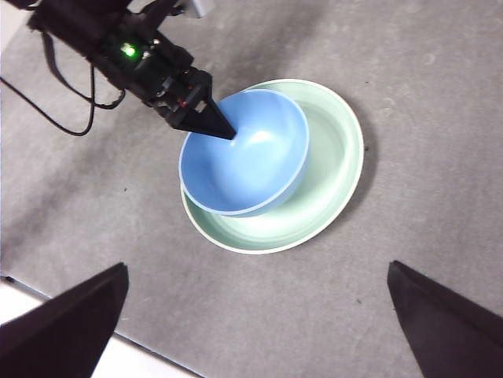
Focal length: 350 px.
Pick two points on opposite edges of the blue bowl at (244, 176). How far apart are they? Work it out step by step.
Real span ~ 13.4 cm
Edges: (199, 206), (297, 105)
Span in the image = sqrt((297 - 199)**2 + (206 - 105)**2) = 141 px
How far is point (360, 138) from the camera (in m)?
0.334
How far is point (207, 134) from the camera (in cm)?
37.3
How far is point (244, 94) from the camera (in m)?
0.364
